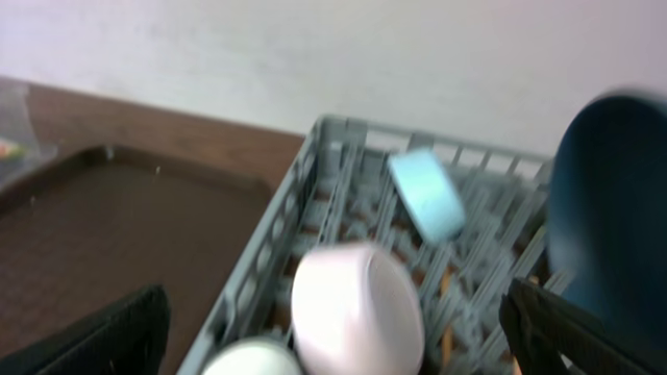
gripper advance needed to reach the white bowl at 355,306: 9.3 cm.
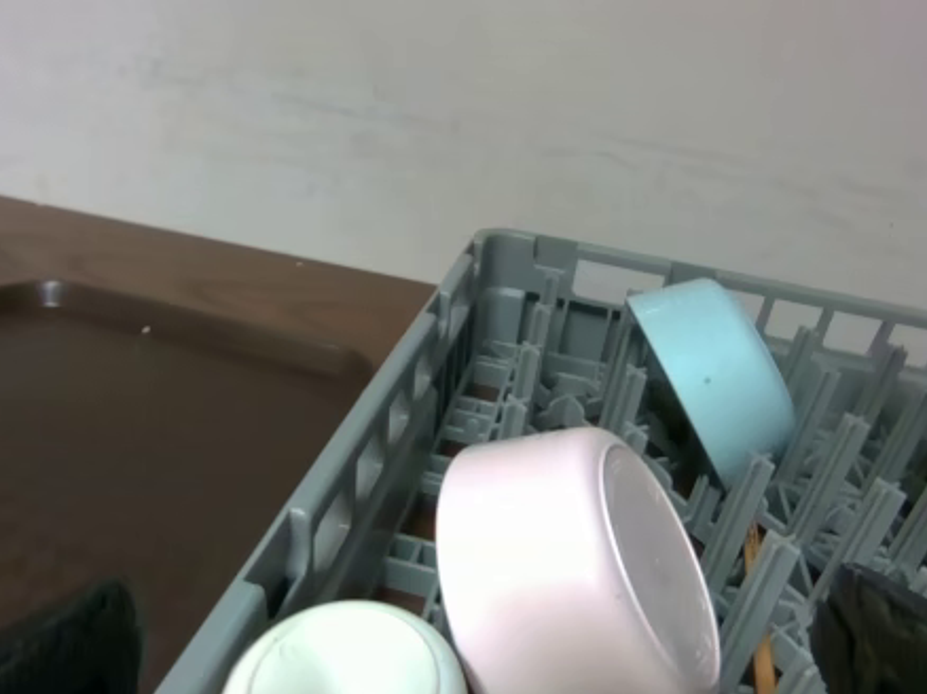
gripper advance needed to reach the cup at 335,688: 4.6 cm.
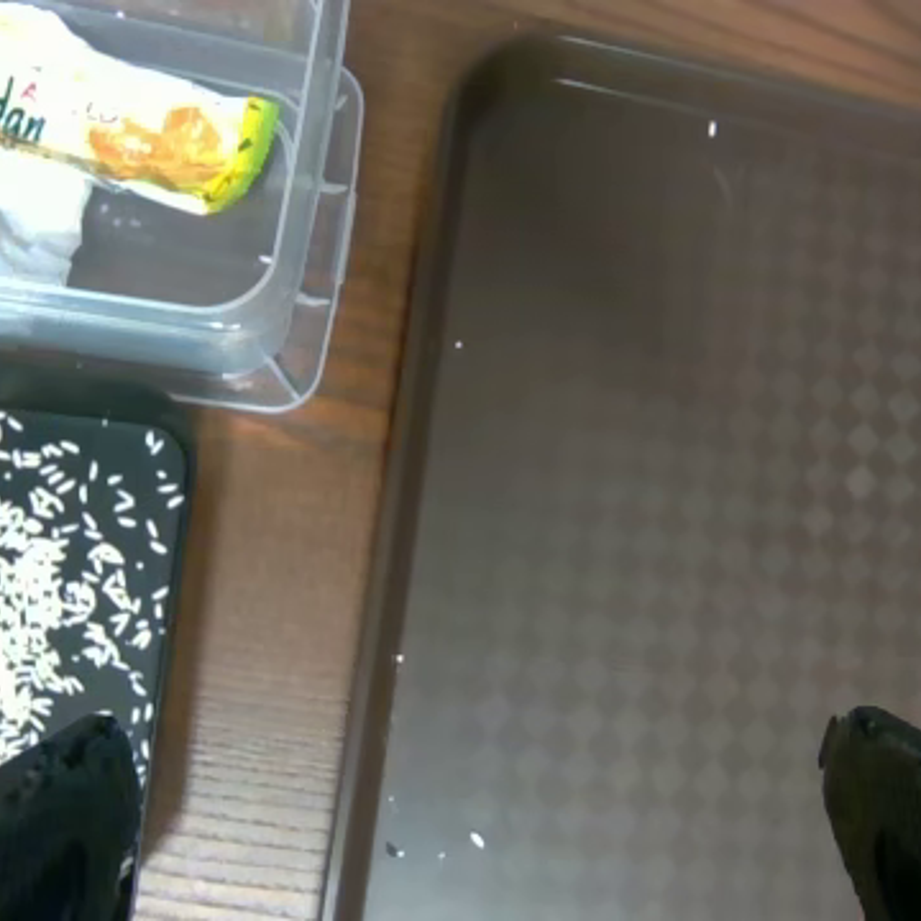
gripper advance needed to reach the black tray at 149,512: 18.9 cm.
